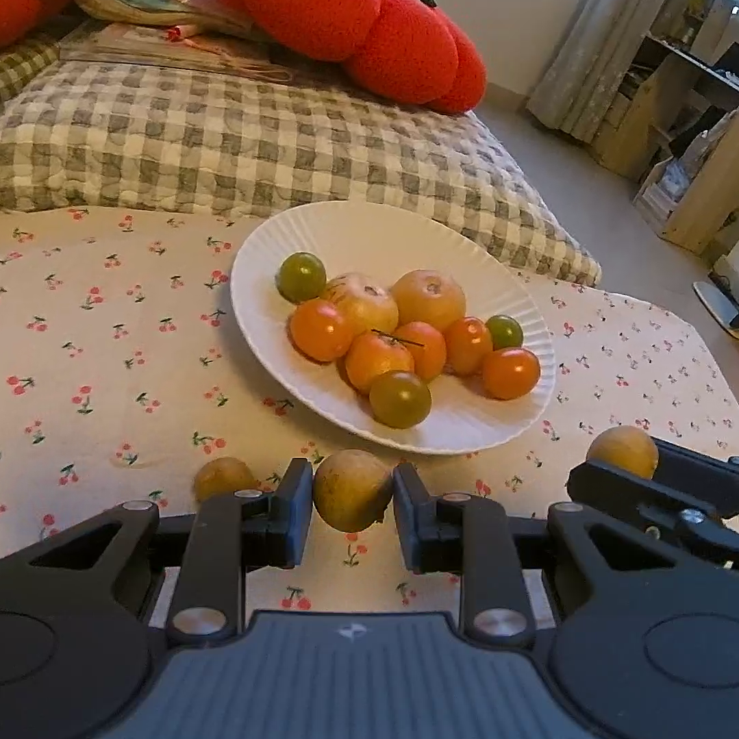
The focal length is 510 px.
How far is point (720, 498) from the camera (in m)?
0.137
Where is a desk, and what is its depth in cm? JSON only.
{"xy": [730, 114], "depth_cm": 130.5}
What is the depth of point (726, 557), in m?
0.097
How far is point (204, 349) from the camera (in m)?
0.301
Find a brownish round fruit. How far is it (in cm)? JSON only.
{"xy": [351, 490], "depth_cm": 14.7}
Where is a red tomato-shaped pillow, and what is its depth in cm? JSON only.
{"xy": [353, 18], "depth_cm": 39.5}
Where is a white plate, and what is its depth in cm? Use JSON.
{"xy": [435, 244], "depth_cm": 38.1}
